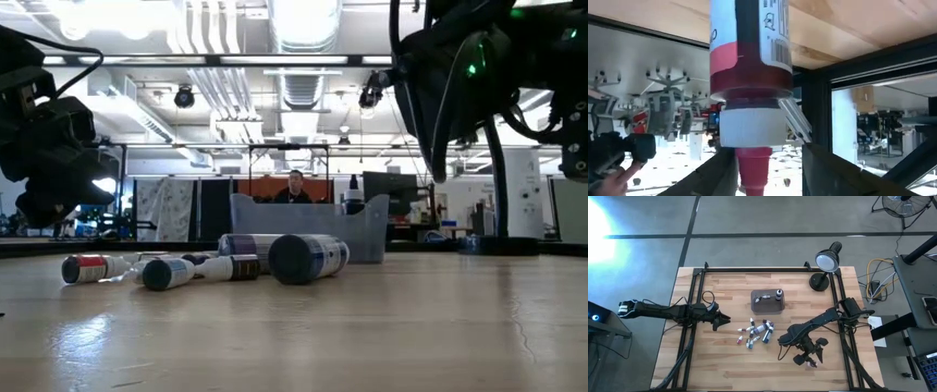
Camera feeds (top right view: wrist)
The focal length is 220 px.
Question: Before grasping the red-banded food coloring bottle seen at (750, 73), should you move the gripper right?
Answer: No

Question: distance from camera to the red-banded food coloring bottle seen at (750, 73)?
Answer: 84mm

